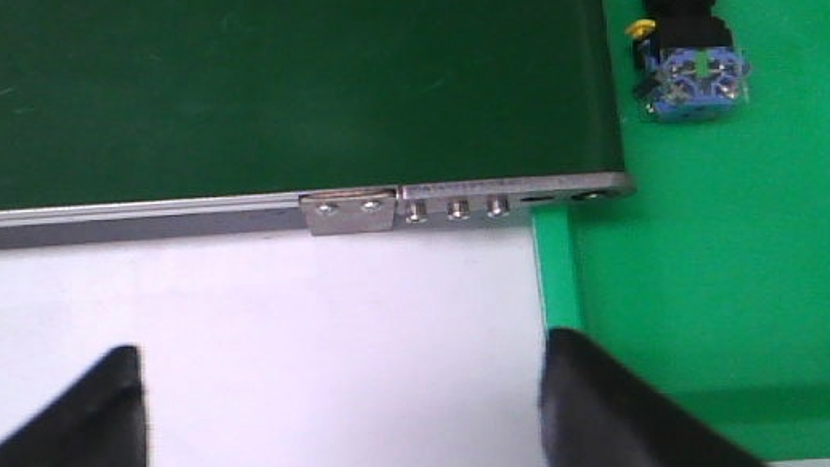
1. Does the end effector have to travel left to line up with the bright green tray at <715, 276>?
No
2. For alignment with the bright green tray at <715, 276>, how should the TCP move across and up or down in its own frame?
It's 149 mm to the right and 78 mm down.
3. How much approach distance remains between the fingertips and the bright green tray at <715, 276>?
Roughly 192 mm ahead of the tips.
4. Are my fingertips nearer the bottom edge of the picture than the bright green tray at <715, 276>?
Yes.
